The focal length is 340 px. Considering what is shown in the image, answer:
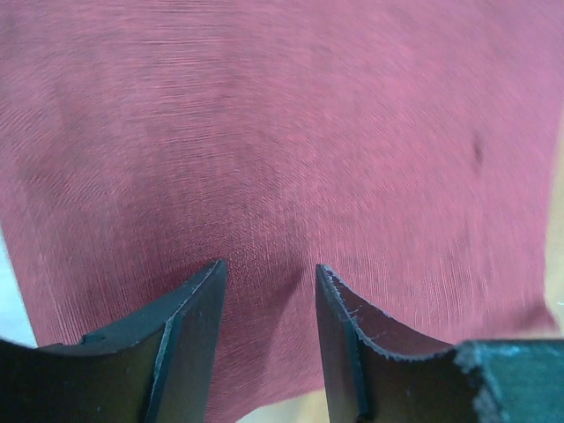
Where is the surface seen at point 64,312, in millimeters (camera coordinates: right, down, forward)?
(-89, 39, 135)

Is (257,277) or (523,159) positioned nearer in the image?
(257,277)

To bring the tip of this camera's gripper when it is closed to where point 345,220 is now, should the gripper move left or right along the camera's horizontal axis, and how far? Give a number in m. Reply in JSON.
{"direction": "right", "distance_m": 0.036}

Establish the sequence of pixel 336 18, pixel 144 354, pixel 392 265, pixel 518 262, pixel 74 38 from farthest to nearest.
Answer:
pixel 518 262, pixel 392 265, pixel 336 18, pixel 74 38, pixel 144 354

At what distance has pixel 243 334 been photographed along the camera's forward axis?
160 millimetres

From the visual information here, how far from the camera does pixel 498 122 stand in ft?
0.593

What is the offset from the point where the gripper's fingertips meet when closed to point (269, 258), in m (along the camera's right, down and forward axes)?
(0.000, -0.004, 0.009)

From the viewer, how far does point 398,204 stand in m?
0.172

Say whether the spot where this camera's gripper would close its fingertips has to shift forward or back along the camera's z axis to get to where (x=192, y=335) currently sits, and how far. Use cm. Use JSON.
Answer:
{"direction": "back", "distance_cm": 5.3}

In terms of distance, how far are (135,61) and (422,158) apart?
13.5 centimetres

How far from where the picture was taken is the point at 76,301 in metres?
0.136

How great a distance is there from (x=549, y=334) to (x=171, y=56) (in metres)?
0.282

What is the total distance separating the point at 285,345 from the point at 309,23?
14.7 centimetres

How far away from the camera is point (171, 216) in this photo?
141mm

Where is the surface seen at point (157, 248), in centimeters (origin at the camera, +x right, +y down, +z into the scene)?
(-5.4, 1.4, 14.1)

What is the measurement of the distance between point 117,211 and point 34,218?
2.8cm

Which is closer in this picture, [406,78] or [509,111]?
[406,78]

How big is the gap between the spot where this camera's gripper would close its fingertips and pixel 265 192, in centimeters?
3.4

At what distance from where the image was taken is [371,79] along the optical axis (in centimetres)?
15.5

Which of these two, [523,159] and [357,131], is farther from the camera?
[523,159]

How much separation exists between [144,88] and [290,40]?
62mm

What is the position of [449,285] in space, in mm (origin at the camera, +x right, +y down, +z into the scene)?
(92, 41, 194)

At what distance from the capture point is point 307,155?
0.153 metres

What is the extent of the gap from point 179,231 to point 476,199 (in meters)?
0.156

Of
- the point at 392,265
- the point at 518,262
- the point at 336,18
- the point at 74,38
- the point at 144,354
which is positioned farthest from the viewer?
the point at 518,262

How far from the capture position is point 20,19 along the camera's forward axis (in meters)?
0.114

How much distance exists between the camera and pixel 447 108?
0.170 metres
